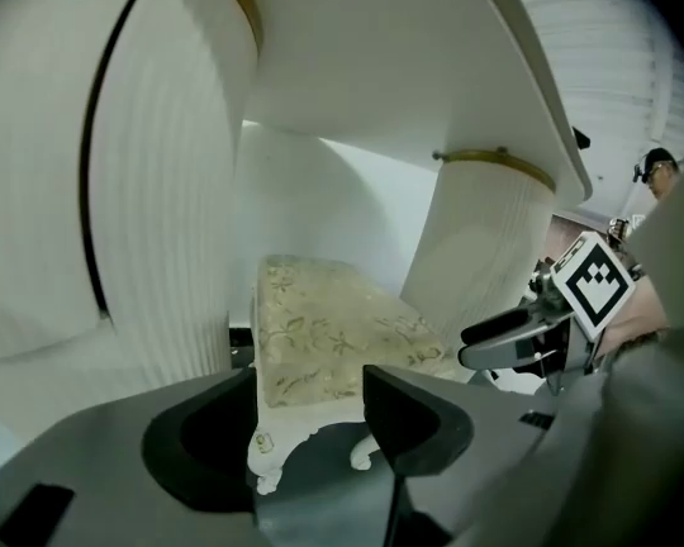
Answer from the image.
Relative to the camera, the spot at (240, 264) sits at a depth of 21in.
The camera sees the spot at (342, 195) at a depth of 23in.
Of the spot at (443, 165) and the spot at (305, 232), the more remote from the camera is the spot at (305, 232).
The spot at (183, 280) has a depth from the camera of 5in.
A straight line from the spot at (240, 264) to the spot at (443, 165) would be 24in long.
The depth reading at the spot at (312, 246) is 24in.
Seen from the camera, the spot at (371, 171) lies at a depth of 23in.
